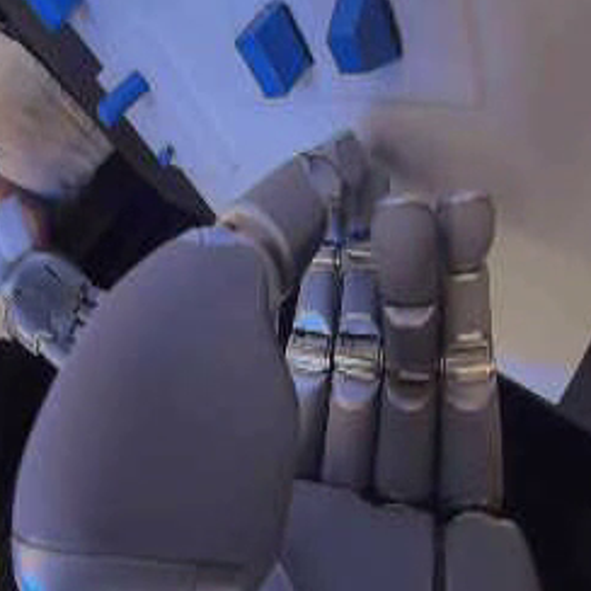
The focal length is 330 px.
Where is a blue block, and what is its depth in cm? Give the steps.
Position in the image: (272, 44)
Opposite edges: (256, 17), (294, 84)
Apparent size = sqrt((294 - 256)^2 + (84 - 17)^2) = 77 px
Actual size ≈ 2.1 cm
Depth = focal length * actual size / apparent size = 330 * 2.1 / 77 = 9.0 cm
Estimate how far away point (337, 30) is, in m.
0.067
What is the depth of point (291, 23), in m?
0.092
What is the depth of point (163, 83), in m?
0.202
